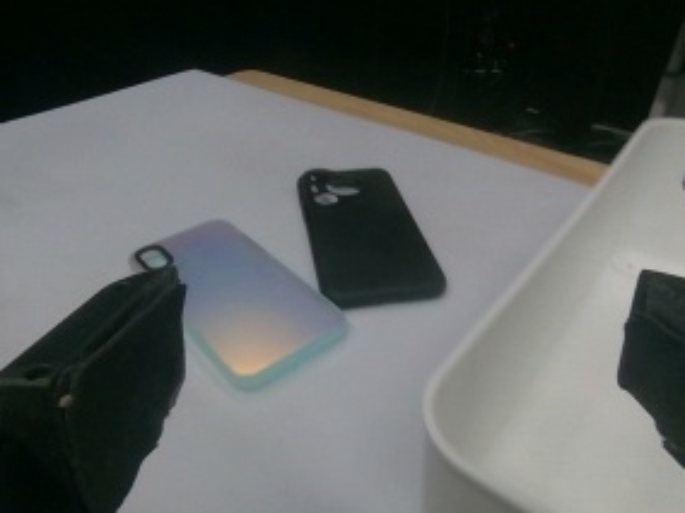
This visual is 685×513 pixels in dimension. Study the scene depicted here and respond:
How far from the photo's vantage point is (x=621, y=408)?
0.247 meters

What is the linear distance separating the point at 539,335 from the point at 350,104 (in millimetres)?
480

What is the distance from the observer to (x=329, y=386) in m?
0.263

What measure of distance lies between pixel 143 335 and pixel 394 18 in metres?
1.684

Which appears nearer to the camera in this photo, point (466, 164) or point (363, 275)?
point (363, 275)

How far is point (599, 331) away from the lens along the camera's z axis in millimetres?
289

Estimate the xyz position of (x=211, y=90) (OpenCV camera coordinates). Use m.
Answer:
(-0.160, -0.203, 0.643)

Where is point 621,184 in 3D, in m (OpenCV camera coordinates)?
(0.149, -0.039, 0.277)

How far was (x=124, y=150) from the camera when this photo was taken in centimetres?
50.0

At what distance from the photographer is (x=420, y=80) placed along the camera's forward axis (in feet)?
5.389

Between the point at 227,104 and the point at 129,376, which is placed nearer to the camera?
the point at 129,376

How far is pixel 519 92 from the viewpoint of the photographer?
2.097 meters

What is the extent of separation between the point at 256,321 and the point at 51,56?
1076 mm

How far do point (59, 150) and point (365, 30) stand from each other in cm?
128.4

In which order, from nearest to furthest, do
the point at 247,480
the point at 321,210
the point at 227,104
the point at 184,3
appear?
the point at 247,480 → the point at 321,210 → the point at 227,104 → the point at 184,3

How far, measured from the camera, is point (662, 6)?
4.791 ft

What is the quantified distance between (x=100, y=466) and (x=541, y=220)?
0.375 m

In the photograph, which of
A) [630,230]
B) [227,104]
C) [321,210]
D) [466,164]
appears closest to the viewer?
[630,230]

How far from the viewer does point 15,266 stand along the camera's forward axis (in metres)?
0.351

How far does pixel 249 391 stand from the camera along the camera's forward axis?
26.1 cm

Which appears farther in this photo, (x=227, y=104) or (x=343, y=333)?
(x=227, y=104)

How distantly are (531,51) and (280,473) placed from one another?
6.921 feet

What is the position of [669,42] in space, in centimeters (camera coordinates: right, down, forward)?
(93.4, -61.3, 148.6)
